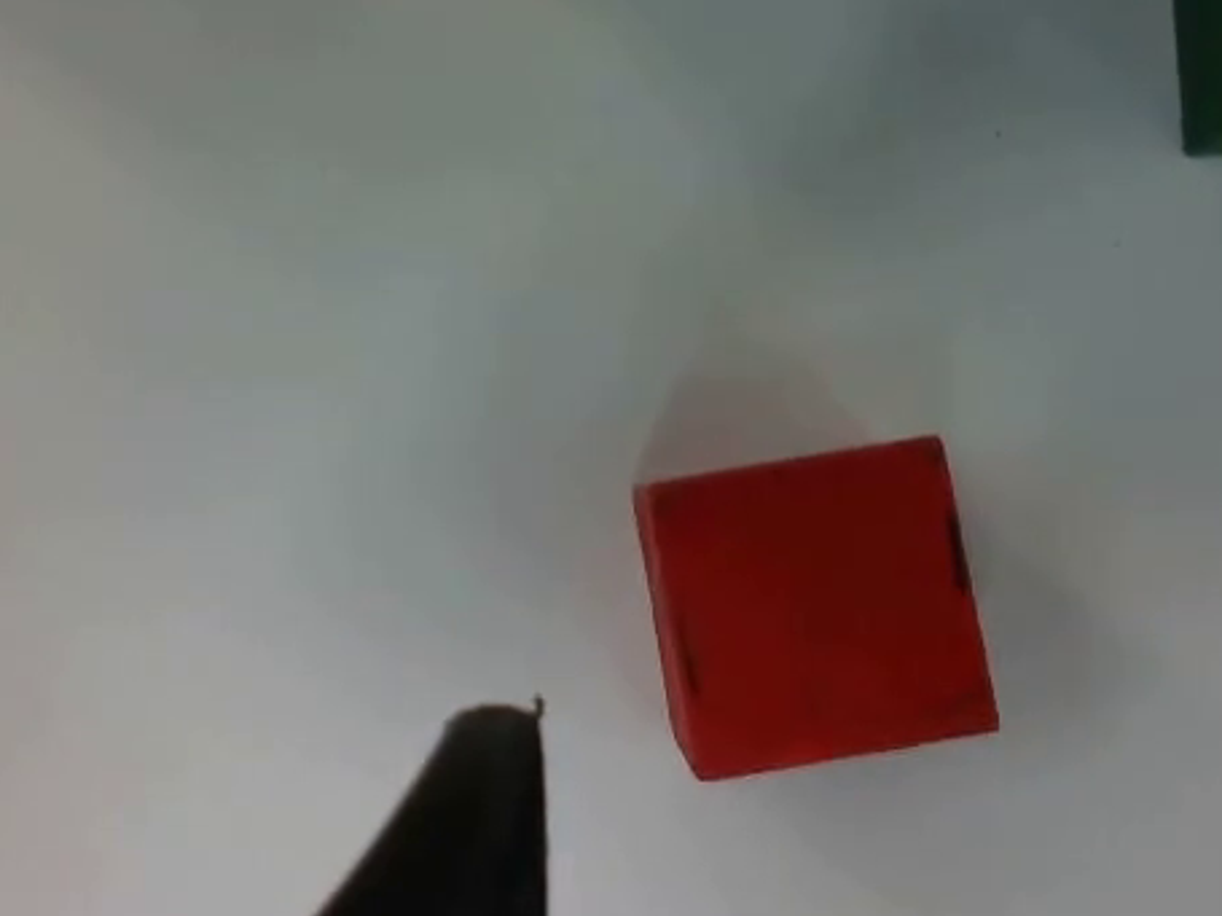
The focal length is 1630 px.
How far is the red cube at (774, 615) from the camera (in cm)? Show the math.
Actual span ≈ 5.1 cm
Edges: (659, 635), (969, 583)
Span in pixels = √((969 - 659)² + (635 - 583)²) = 314 px
Depth = focal length × actual span / span in pixels = 1630 × 5.1 / 314 = 26.5 cm
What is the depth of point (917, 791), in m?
0.305
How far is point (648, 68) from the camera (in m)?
0.318
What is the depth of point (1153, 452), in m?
0.314
